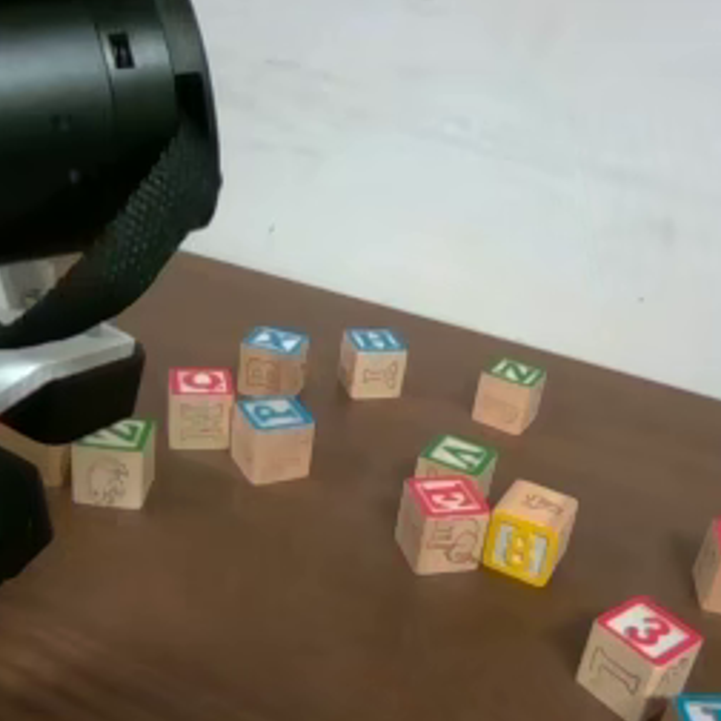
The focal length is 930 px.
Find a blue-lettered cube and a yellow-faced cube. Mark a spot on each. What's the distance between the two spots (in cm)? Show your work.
Blue-lettered cube: pixel (273, 422), depth ≈ 43.7 cm
Yellow-faced cube: pixel (536, 516), depth ≈ 40.0 cm
Offset in the image plane ≈ 12.5 cm
Depth offset = 43.7 - 40.0 = 3.7 cm
Total distance = √(offset in the image plane² + depth offset²) = √(12.5² + 3.7²) = 13.0 cm
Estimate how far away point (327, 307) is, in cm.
64.7
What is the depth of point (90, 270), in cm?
15.9
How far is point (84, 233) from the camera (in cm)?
15.6
